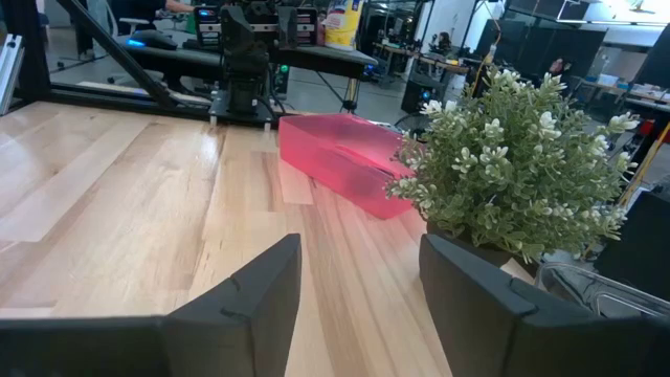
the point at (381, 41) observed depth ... 4822 millimeters
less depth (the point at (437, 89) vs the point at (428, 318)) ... the point at (428, 318)
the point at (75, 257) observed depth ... 301 millimeters
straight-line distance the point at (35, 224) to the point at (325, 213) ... 307 millimeters
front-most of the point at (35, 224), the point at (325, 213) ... the point at (35, 224)
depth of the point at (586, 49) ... 3938 millimeters
